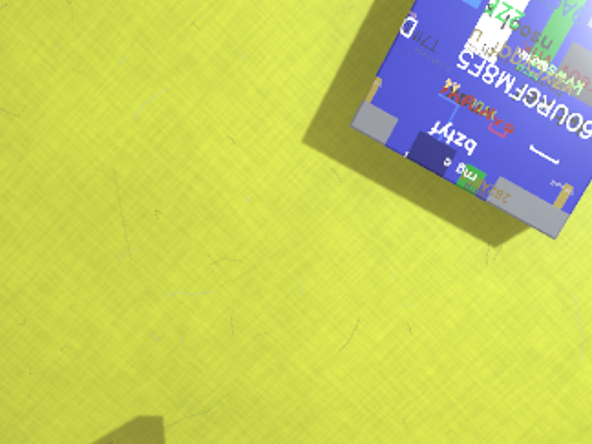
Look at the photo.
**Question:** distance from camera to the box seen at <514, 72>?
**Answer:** about 10.0 inches

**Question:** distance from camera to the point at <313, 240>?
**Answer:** about 12.2 inches

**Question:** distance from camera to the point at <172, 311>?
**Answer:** about 12.6 inches

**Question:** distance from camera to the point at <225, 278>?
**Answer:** about 12.4 inches

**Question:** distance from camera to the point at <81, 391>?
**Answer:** about 13.0 inches

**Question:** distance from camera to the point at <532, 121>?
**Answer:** about 10.1 inches

